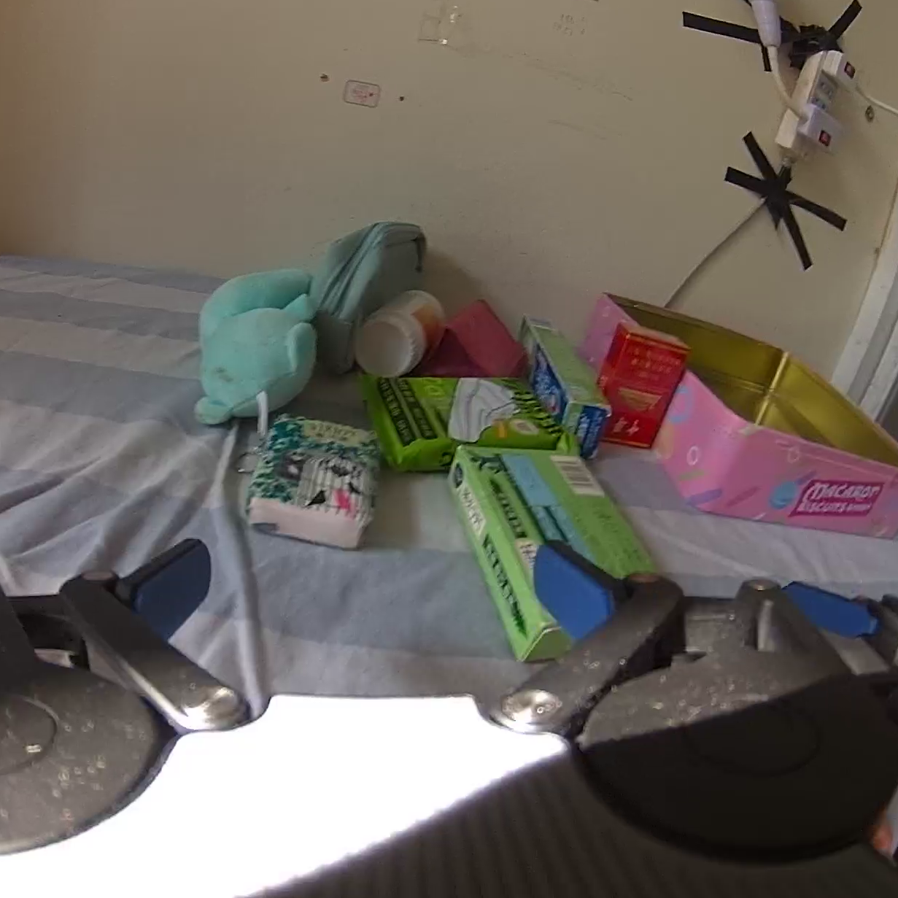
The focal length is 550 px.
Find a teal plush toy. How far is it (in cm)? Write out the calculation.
Location: (257, 333)
Edge pixels: (200, 346), (316, 346)
Apparent size = 316 - 200 = 116 px
Actual size: about 6.4 cm
Distance = focal length * actual size / apparent size = 550 * 6.4 / 116 = 30.3 cm
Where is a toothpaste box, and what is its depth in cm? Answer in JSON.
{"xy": [520, 501], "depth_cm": 25.4}
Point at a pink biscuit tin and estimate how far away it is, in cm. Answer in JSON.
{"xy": [755, 438], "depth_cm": 27.6}
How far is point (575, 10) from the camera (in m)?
0.382
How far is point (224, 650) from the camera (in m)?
0.192
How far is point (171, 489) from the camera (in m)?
0.258
